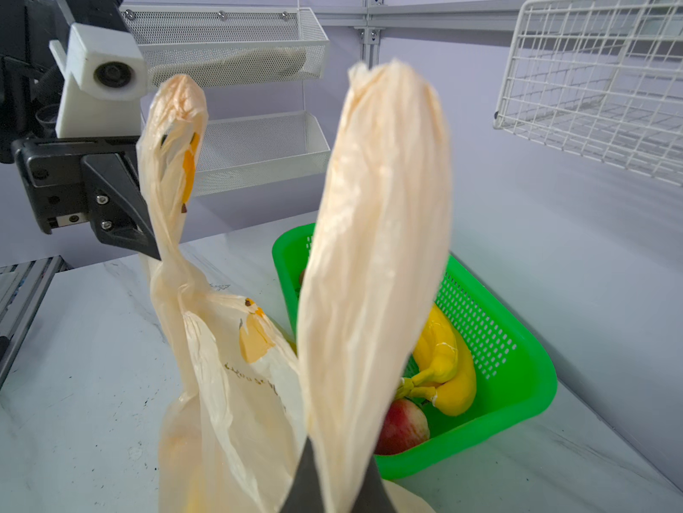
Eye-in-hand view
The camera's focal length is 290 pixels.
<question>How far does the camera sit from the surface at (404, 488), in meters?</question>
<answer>0.317 m or so.</answer>
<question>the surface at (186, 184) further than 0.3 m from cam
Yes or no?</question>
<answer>no</answer>
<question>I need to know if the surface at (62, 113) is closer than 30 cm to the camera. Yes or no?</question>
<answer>yes</answer>
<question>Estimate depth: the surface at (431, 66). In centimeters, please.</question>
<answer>Maybe 51.0 cm.</answer>
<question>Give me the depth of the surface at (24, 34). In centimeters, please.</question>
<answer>It's about 19.7 cm away.</answer>
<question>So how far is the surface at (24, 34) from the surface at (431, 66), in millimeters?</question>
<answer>That's roughly 527 mm.</answer>
